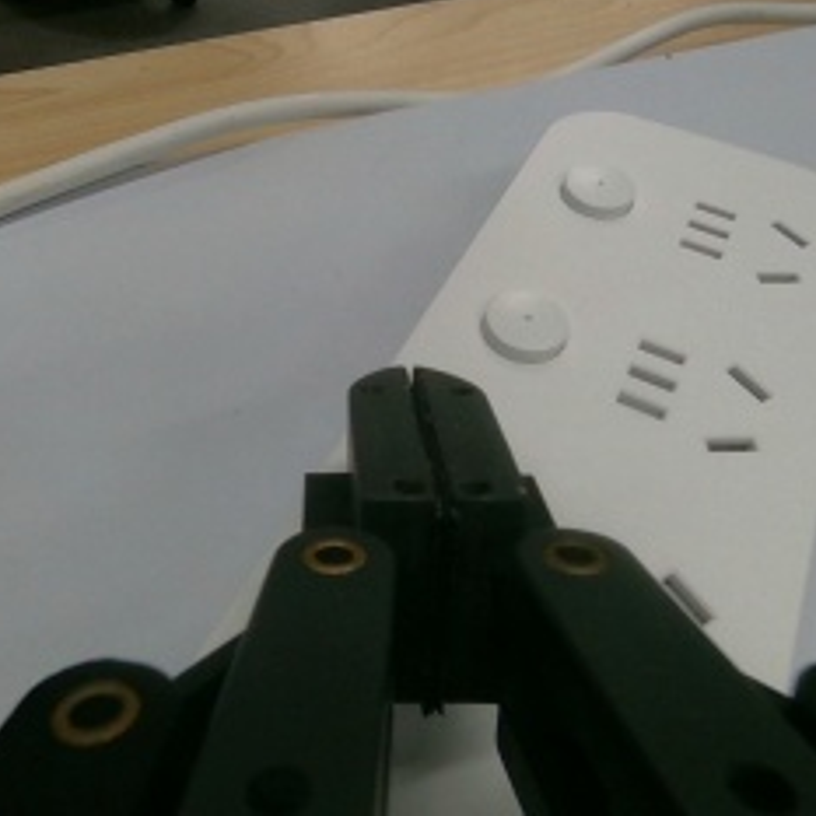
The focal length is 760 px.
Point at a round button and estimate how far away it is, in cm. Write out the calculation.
Pixel: (527, 323)
Edges: (481, 327), (565, 327)
Size in the image = 565 - 481 = 84 px
True size: about 1.4 cm
Depth = focal length * true size / size in the image = 760 * 1.4 / 84 = 12.7 cm
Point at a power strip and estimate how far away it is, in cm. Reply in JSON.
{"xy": [639, 313], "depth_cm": 13.3}
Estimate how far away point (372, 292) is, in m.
0.179
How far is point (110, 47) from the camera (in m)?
1.466
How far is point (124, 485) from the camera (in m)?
0.146
